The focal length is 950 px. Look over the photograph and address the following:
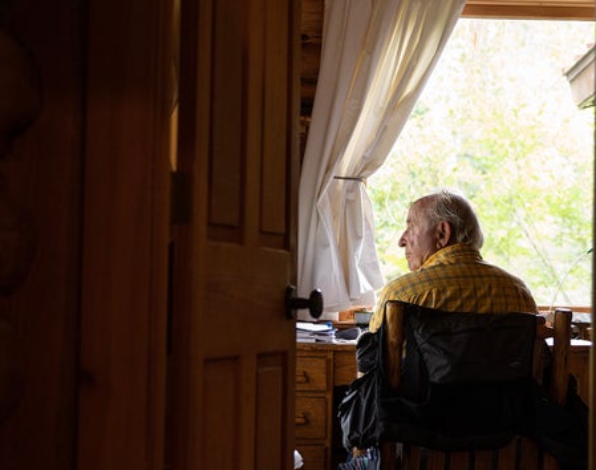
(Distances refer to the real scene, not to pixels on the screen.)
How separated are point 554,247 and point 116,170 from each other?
4.01 metres

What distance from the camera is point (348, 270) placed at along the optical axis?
4078 mm

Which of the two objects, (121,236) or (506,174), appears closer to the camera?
(121,236)

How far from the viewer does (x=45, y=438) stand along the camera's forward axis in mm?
1414

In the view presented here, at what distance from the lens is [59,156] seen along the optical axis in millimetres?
1435

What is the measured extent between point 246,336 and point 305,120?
2537mm

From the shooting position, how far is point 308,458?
11.1ft

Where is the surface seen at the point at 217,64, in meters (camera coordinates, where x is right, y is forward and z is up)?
(-0.13, 1.60, 0.28)

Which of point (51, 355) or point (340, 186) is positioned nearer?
point (51, 355)

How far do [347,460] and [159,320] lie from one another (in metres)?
1.99

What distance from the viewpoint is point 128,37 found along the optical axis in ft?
4.71

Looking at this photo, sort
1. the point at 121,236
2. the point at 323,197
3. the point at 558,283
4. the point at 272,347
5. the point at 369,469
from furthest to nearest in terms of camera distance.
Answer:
the point at 558,283, the point at 323,197, the point at 369,469, the point at 272,347, the point at 121,236

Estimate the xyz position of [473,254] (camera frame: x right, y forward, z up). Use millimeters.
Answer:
(578, 3108, -63)

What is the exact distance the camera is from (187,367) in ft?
4.74

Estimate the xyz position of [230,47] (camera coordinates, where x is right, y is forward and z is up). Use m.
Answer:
(-0.12, 1.68, 0.33)

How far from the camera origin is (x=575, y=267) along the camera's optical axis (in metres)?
4.71

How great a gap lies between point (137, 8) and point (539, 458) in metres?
1.84

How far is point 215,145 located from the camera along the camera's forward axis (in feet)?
5.24

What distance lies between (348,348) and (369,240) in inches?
33.3

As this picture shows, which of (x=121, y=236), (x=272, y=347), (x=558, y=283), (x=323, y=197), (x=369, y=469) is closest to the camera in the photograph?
(x=121, y=236)

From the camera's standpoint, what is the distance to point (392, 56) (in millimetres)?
4105

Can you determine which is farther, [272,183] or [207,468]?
[272,183]

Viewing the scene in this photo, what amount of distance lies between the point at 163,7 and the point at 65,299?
1.50 feet
